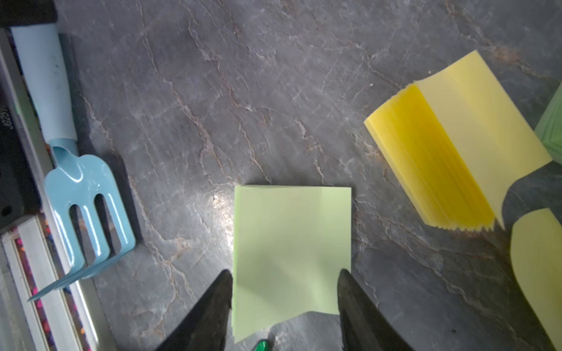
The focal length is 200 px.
Moving straight along its axis, the tool tip reaches the level of the thin green page at (x=272, y=269) after 2 centimetres.
The lateral move that lines the hand up with the curled yellow page at (x=465, y=113) is 11 centimetres to the right.
In the wrist camera image, the vertical offset of the curled yellow page at (x=465, y=113) from the gripper's pointing line is 6 centimetres up.
